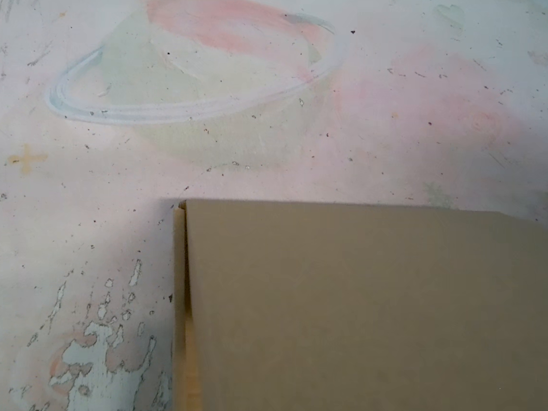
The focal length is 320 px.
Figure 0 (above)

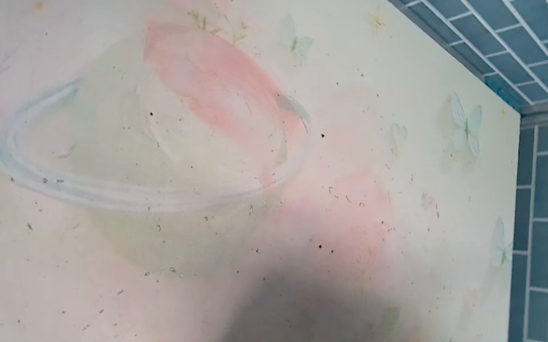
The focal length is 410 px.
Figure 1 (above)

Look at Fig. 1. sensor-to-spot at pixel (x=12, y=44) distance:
27 cm.
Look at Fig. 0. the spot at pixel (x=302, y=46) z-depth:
34 cm.
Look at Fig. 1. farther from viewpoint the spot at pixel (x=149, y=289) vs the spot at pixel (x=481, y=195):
The spot at pixel (x=481, y=195).
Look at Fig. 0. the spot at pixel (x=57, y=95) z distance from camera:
23 cm.
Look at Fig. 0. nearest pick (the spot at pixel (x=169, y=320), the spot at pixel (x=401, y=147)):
The spot at pixel (x=169, y=320).
